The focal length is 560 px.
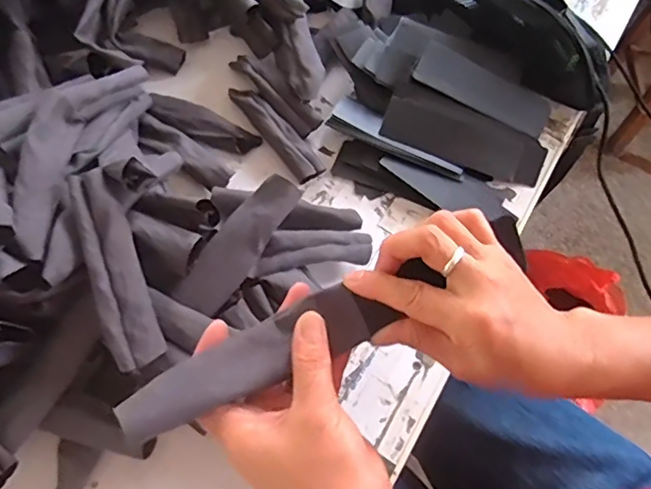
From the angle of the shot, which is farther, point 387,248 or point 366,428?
point 366,428

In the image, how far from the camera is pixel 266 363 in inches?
13.90

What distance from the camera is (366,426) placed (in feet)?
1.65

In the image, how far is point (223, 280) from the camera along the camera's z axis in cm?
47.8

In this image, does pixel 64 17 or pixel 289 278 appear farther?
pixel 64 17

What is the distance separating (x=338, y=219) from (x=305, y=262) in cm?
6.0

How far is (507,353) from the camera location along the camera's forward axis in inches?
12.58

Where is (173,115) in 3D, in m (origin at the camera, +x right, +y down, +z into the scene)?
(-0.162, -0.141, 0.608)

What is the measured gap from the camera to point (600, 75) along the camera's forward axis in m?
0.58

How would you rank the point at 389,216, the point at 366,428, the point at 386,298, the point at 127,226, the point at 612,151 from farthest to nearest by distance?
the point at 612,151, the point at 389,216, the point at 366,428, the point at 127,226, the point at 386,298

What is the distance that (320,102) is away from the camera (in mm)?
627

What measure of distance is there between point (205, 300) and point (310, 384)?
0.18 metres

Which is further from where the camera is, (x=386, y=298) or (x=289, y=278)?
(x=289, y=278)

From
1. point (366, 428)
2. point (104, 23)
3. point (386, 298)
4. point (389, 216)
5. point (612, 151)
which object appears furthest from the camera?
point (612, 151)

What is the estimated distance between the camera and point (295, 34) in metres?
0.60

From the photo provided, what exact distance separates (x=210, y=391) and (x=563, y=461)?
359 millimetres

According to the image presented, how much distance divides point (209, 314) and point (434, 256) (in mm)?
222

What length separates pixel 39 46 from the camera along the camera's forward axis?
2.134ft

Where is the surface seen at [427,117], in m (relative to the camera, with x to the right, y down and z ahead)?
(0.111, -0.137, 0.578)

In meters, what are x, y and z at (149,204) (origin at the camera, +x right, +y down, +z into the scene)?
(-0.140, -0.036, 0.471)

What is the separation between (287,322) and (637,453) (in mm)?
383

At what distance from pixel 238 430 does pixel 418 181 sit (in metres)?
0.32

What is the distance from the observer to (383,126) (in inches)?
22.91
